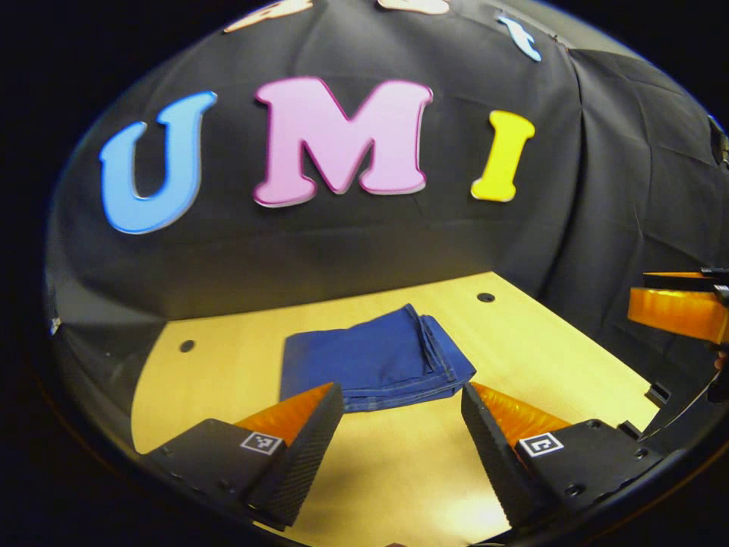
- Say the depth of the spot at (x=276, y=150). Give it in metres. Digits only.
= 0.391
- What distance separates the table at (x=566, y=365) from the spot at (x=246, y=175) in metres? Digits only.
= 0.796
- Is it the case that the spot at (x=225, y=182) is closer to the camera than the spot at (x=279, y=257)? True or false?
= true
